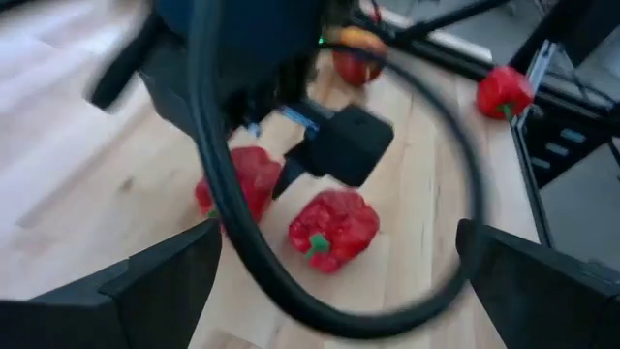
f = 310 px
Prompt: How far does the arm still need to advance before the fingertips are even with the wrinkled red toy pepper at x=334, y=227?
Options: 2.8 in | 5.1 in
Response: 5.1 in

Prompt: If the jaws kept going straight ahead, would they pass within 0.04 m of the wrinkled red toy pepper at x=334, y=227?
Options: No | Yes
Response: No

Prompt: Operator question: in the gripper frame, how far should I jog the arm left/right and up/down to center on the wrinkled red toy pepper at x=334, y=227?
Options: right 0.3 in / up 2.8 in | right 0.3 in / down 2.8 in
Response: right 0.3 in / down 2.8 in

